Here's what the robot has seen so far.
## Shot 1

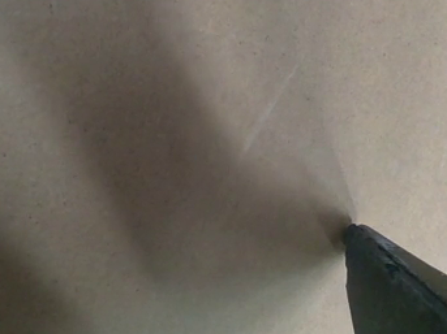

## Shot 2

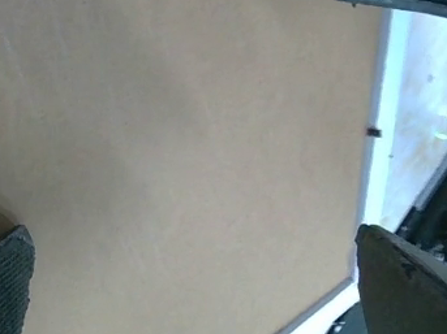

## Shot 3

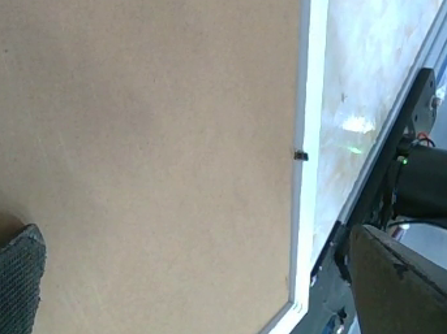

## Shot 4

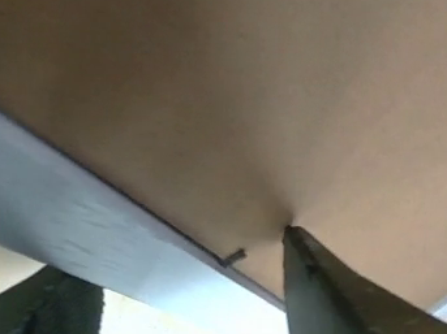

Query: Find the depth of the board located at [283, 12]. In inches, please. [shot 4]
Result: 4.2 inches
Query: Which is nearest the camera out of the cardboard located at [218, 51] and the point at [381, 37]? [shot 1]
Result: The cardboard located at [218, 51]
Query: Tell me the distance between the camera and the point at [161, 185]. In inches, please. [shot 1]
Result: 4.3 inches
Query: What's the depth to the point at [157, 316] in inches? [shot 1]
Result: 4.8 inches
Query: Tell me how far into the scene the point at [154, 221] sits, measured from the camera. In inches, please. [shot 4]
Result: 5.0 inches
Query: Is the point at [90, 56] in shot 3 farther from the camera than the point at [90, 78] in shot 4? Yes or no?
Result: Yes
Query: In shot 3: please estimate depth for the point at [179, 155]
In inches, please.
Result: 7.7 inches
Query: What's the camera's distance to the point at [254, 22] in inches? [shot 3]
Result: 8.5 inches
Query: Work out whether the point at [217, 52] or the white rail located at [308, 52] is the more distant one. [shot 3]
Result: The white rail located at [308, 52]
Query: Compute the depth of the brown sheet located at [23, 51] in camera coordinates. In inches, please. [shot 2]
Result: 5.3 inches
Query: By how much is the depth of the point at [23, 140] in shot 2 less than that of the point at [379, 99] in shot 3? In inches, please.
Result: 11.3 inches
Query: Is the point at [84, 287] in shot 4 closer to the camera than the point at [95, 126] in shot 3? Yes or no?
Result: Yes
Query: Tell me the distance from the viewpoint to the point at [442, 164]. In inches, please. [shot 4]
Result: 7.6 inches
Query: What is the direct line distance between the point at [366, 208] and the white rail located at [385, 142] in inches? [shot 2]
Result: 1.4 inches
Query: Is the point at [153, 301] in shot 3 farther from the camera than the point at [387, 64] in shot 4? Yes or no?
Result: Yes
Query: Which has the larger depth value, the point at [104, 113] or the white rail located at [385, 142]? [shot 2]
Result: The white rail located at [385, 142]
